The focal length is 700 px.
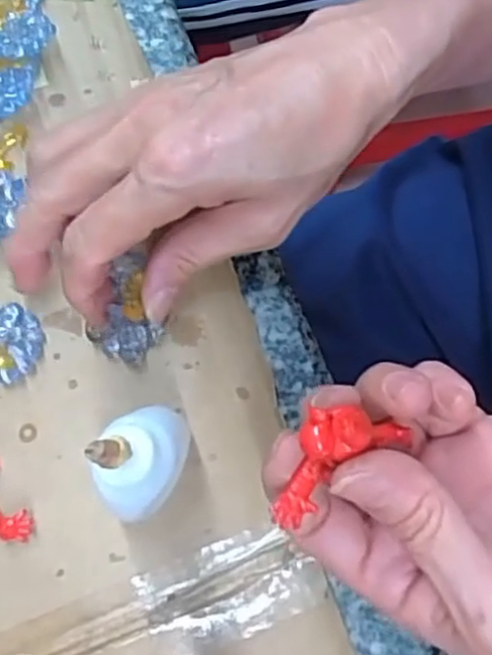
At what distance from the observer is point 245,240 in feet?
0.786

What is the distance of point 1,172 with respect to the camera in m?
0.282

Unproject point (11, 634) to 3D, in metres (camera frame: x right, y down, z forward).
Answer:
(-0.075, 0.095, 0.253)

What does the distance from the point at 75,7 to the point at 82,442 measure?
189mm

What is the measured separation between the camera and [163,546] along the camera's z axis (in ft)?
0.846

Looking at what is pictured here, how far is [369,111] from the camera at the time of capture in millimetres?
228

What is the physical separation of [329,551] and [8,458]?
116 mm

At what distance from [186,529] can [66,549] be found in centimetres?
4.0

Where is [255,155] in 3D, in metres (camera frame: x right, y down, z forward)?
(0.003, -0.055, 0.216)

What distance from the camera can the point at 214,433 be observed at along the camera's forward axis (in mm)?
265

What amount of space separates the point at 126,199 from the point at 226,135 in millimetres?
37

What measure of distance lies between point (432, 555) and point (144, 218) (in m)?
0.125

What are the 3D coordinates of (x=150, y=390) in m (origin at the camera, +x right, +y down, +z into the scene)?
(-0.035, 0.020, 0.268)

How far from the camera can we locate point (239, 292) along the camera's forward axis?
0.279m

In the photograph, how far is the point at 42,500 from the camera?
261 millimetres

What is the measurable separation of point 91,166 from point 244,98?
55 mm

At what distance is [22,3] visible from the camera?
0.292 metres

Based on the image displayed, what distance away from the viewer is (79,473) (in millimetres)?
263
